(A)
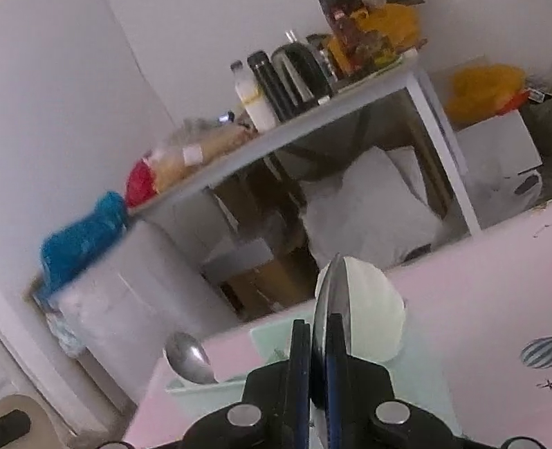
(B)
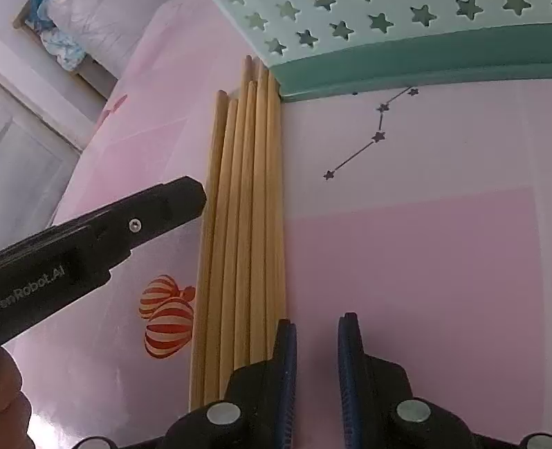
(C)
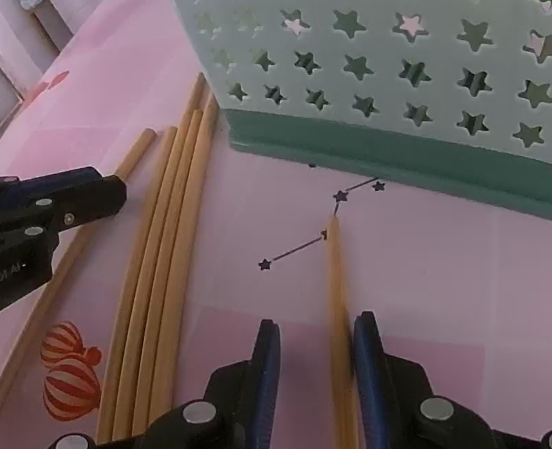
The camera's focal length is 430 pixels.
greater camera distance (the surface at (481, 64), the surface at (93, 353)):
The surface at (93, 353)
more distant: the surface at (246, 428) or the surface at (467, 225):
The surface at (467, 225)
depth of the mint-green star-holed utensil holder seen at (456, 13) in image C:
0.1 m
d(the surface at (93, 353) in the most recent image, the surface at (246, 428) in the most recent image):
0.1 m
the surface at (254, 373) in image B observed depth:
0.1 m
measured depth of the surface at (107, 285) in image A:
1.2 m
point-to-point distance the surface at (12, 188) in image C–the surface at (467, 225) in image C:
0.2 m
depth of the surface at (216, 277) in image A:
1.6 m
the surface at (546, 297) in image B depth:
0.1 m
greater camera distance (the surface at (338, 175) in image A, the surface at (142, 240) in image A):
The surface at (338, 175) in image A
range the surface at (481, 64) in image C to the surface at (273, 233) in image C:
0.1 m
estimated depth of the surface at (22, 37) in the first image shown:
1.9 m
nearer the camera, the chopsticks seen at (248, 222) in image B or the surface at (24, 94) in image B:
The chopsticks seen at (248, 222) in image B
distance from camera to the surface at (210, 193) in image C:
0.2 m
